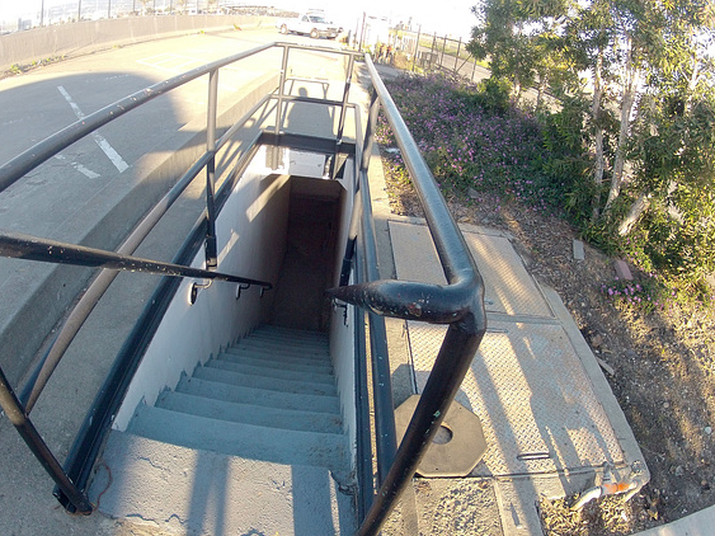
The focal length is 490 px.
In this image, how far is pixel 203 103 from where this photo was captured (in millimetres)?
7150

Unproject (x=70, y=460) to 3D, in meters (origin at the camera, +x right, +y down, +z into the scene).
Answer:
(-1.00, 0.67, 1.67)

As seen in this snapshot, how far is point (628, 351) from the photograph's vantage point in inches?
148

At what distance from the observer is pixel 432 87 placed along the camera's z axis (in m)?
9.42

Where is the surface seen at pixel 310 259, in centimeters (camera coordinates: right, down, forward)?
(-127, -22, 1304)

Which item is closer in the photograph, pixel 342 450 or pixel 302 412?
pixel 342 450

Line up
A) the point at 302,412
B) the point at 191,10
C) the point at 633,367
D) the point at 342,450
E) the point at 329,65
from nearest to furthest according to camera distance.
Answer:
the point at 342,450
the point at 302,412
the point at 633,367
the point at 329,65
the point at 191,10

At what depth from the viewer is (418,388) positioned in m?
2.71

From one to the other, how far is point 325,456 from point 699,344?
365 centimetres

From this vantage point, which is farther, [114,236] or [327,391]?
[327,391]

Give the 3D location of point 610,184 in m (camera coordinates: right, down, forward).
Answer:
(2.79, -0.92, 5.40)

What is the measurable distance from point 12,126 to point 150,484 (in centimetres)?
637

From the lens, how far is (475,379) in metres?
2.88

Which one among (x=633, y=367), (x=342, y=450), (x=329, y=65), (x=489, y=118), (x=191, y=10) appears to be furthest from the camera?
(x=191, y=10)

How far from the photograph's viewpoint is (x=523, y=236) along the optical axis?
4849 millimetres

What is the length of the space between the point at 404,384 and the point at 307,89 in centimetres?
763

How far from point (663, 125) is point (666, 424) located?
9.36 ft

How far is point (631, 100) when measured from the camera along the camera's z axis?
198 inches

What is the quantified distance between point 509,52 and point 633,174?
17.8 feet

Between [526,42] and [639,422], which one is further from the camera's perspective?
[526,42]

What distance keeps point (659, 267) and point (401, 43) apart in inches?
964

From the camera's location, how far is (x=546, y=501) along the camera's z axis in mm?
2233

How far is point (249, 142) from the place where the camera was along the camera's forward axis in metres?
5.33
